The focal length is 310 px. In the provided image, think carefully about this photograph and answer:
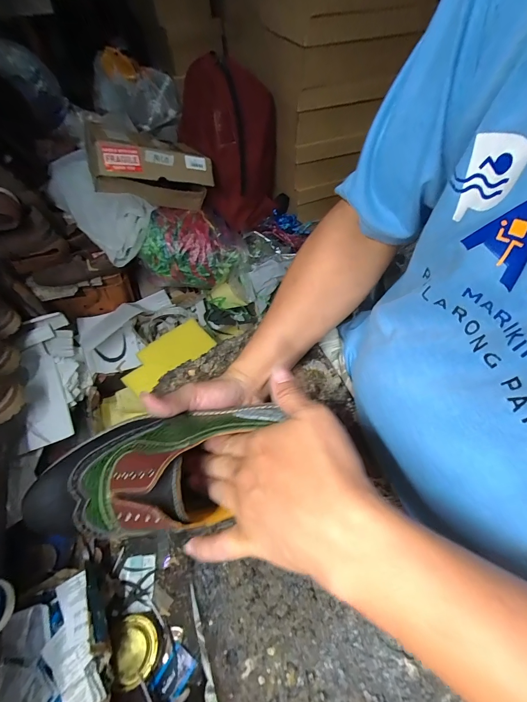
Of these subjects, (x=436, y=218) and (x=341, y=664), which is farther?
(x=341, y=664)

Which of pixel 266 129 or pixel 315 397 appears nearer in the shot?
pixel 315 397

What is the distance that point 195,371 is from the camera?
1.413ft

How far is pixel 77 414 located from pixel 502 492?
819 millimetres

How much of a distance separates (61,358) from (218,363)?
55.1cm

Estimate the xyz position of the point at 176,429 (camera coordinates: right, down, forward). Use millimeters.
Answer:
(-77, 69, 273)

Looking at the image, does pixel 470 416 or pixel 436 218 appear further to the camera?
pixel 436 218

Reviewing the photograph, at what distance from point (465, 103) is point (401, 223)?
9.4 centimetres

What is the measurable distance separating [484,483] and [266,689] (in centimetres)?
26.7

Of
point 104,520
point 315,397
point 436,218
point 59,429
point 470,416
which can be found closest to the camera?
point 470,416

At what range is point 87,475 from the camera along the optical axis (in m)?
0.27

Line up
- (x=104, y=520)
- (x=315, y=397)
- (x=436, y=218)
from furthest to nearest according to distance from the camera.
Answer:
1. (x=315, y=397)
2. (x=104, y=520)
3. (x=436, y=218)

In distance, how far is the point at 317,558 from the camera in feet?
0.55

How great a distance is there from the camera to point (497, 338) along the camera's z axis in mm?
187

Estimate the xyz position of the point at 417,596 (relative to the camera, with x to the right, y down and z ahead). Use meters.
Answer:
(0.072, 0.114, 0.143)

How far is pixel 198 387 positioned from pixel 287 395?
0.373ft

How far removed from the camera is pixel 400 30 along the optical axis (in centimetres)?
63.1

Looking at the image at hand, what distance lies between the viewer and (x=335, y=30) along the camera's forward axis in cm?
58.1

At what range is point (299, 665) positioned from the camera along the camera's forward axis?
0.890 ft

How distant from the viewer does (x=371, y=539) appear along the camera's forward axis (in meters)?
0.16

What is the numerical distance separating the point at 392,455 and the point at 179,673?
67.0cm

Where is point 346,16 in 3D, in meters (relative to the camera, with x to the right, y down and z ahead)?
(0.157, -0.632, 0.580)

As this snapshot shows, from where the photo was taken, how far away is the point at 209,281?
889 millimetres
